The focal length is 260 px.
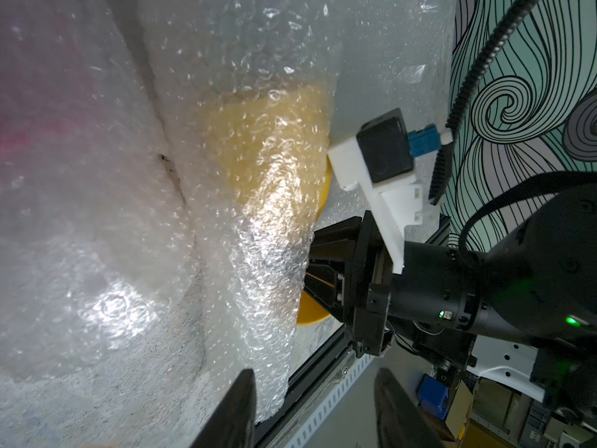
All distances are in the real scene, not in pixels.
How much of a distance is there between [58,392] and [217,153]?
0.591 ft

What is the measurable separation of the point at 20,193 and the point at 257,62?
0.097 metres

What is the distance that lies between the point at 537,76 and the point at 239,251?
604 mm

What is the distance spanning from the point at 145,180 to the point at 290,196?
0.069m

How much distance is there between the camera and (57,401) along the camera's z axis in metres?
0.172

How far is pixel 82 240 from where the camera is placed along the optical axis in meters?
0.114

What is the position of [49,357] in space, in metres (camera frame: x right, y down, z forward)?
(-0.106, 0.054, 0.117)

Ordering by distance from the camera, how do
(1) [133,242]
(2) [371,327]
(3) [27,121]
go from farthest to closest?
(2) [371,327] → (1) [133,242] → (3) [27,121]

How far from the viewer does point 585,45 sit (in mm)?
385

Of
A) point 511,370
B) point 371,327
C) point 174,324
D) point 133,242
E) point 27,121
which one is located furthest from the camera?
point 511,370

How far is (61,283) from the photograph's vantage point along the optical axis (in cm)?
11.3

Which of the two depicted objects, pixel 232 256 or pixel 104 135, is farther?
pixel 232 256

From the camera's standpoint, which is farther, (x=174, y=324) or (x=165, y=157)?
(x=174, y=324)

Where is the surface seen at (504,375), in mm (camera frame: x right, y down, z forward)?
(252, 173, 295)

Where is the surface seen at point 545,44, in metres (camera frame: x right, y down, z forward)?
(0.422, -0.287, 0.417)

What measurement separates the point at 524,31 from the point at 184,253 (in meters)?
0.631

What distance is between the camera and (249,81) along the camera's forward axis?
0.363 ft

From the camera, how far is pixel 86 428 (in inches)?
7.34

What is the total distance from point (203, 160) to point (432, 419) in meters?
0.989

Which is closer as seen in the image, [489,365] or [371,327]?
[371,327]

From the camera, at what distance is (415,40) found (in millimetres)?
363

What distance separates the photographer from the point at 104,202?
0.380ft

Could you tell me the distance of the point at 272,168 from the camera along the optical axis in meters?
0.128
